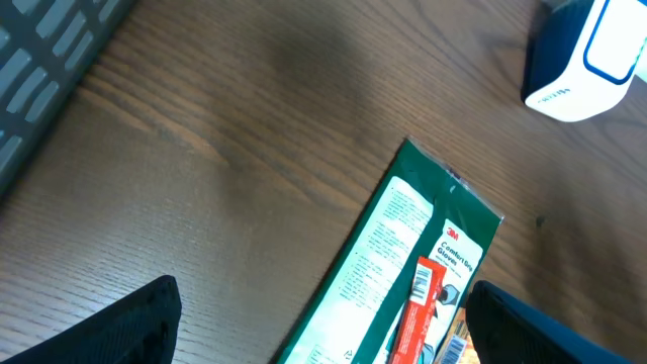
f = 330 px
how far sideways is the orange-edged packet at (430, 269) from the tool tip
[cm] right by 9.7
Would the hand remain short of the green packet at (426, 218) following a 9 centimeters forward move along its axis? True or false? True.
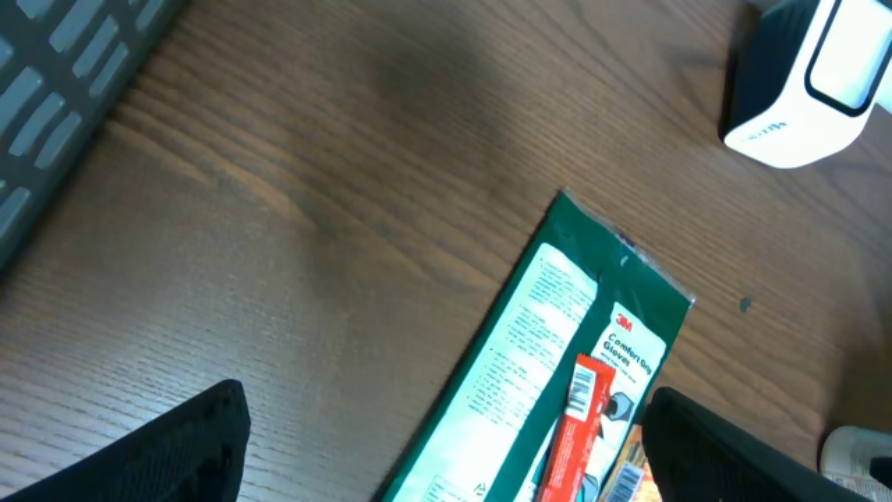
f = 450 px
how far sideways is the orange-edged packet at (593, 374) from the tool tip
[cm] right by 9.7
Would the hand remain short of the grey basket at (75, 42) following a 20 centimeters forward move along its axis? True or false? False.
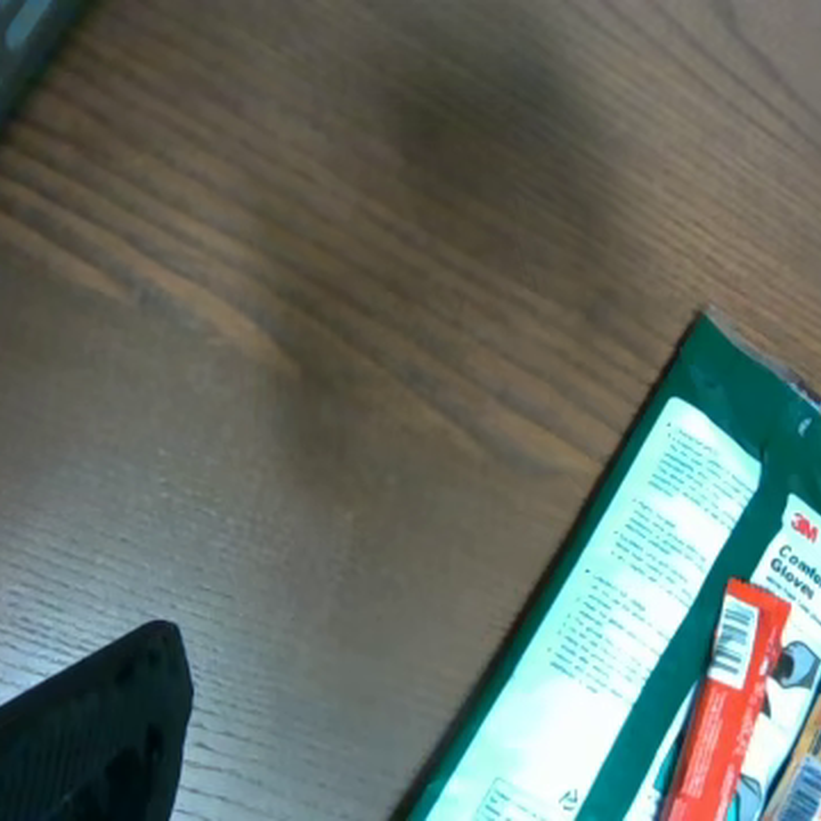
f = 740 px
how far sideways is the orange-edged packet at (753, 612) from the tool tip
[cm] right by 9.7
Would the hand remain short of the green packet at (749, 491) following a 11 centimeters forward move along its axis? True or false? True.
